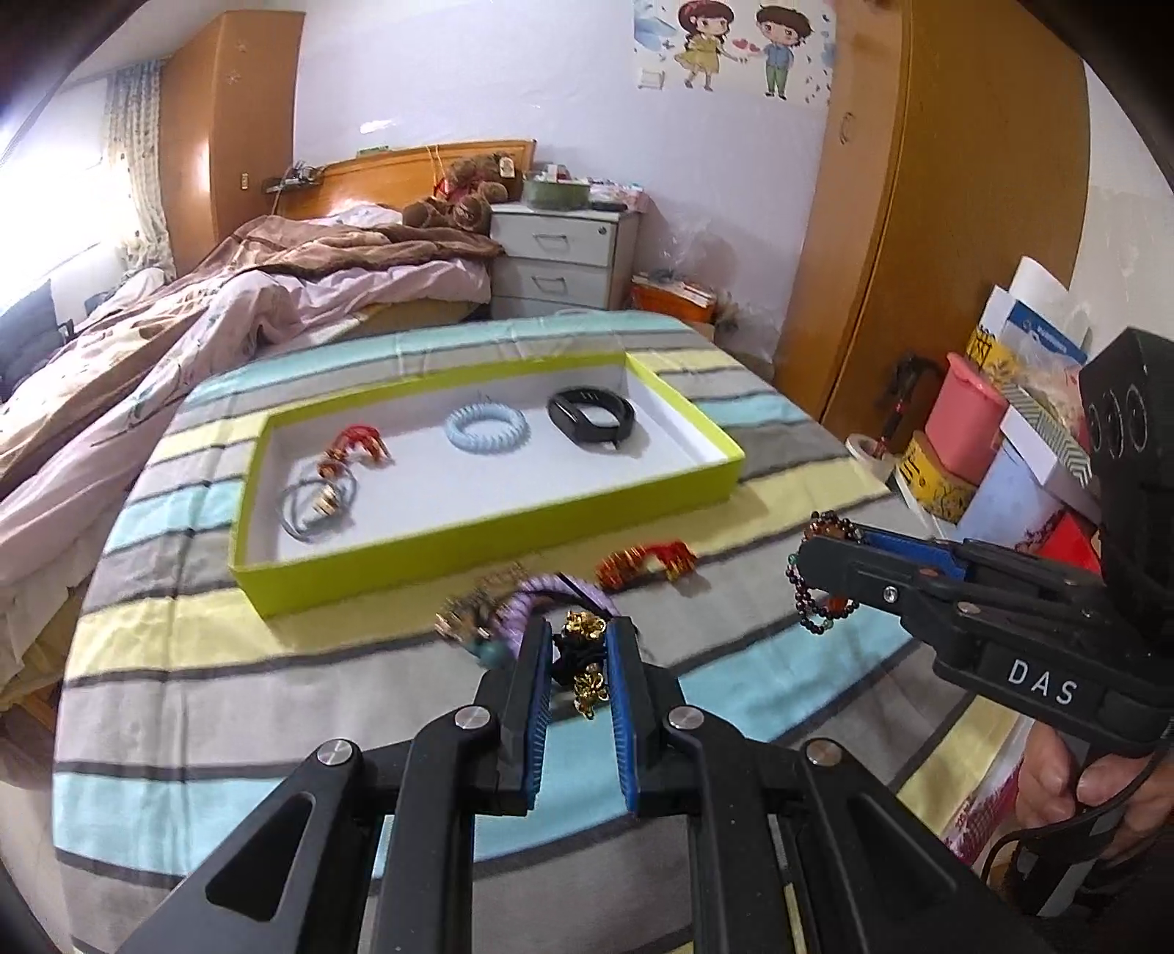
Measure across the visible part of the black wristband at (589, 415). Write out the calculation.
Actual span ≈ 5.8 cm
Edges: (549, 415), (634, 417)
Span in the image = √((634 - 549)² + (417 - 415)²) = 85 px
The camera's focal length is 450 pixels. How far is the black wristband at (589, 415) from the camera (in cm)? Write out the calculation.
Distance = focal length · actual span / span in the image = 450 · 5.8 / 85 = 30.7 cm
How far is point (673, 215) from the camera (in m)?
1.369
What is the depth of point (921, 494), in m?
0.756
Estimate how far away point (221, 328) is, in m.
0.504
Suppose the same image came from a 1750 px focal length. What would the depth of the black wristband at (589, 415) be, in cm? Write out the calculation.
Distance = focal length · actual span / span in the image = 1750 · 5.8 / 85 = 119.4 cm
